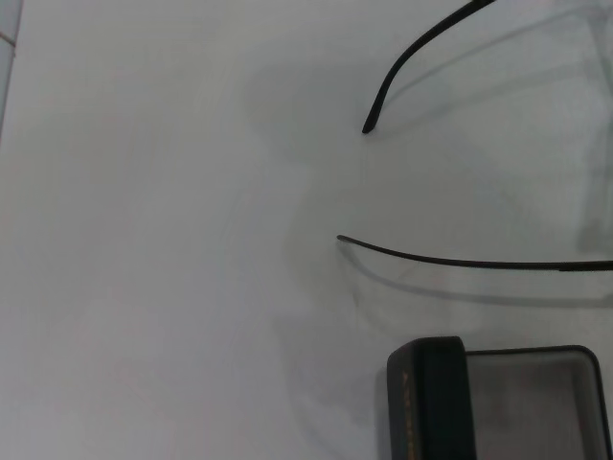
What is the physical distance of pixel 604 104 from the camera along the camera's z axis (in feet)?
0.928

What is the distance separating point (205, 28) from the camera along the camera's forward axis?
14.23 inches

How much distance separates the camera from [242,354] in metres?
0.302

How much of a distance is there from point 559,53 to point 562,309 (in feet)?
0.422

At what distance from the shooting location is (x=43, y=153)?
37.4 cm

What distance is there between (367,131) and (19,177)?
224 millimetres

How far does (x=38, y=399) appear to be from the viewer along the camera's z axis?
332 millimetres

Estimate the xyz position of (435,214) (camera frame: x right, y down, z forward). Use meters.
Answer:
(0.067, -0.009, 0.292)

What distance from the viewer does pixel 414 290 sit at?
28.5 centimetres

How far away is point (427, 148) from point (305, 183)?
0.067m

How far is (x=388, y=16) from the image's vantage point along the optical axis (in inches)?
12.85

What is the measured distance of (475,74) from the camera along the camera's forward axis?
0.998 ft

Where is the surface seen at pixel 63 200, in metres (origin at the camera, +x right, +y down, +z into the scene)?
(-0.145, -0.020, 0.361)

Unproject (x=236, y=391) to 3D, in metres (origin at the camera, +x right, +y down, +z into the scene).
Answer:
(-0.033, 0.081, 0.298)

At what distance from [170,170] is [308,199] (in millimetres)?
89

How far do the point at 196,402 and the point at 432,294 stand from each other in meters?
0.132

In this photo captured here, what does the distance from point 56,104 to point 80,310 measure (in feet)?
0.454

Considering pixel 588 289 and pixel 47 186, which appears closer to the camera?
pixel 588 289

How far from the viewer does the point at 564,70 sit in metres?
0.292
